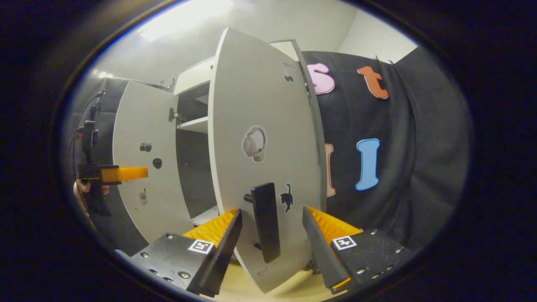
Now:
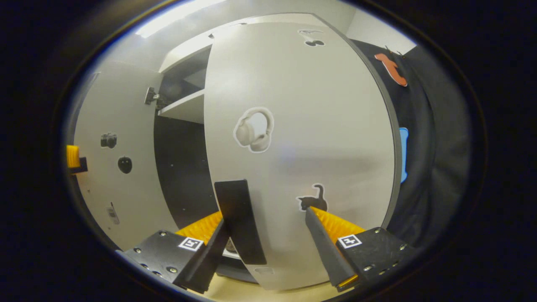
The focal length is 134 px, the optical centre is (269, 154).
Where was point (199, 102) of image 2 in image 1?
[206, 125]
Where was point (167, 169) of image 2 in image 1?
[184, 167]
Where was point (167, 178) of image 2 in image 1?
[184, 173]
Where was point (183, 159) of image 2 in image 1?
[195, 160]
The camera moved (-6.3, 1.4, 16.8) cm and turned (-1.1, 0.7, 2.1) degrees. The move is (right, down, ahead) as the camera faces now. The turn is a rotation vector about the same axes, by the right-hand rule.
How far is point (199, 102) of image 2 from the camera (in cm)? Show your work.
Same point in image 1: (206, 125)
Lens distortion: too large to triangulate
Estimated depth ~ 28.9 cm
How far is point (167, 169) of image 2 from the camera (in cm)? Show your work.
Same point in image 1: (184, 167)
Lens distortion: too large to triangulate
Estimated depth ~ 29.5 cm
